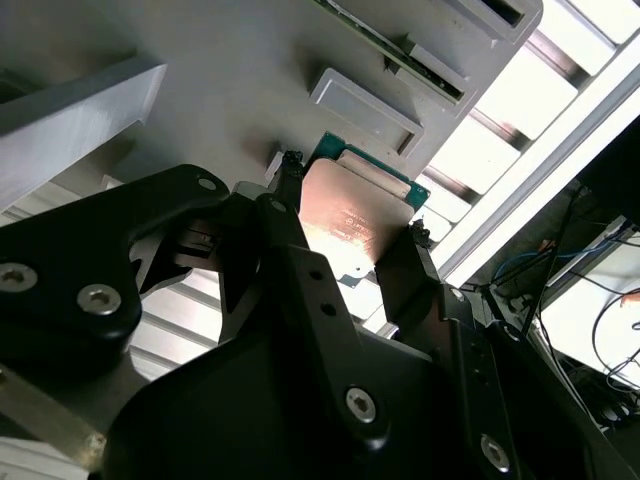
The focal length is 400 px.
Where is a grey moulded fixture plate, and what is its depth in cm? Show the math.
Location: (343, 97)
Opposite edges: (318, 82), (416, 143)
Apparent span = sqrt((416 - 318)^2 + (143 - 82)^2) = 115 px
Physical span ≈ 5.7 cm
Depth = focal length * physical span / apparent span = 400 * 5.7 / 115 = 19.8 cm
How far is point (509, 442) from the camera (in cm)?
7.0
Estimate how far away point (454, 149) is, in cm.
22.0
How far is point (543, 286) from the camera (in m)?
1.047
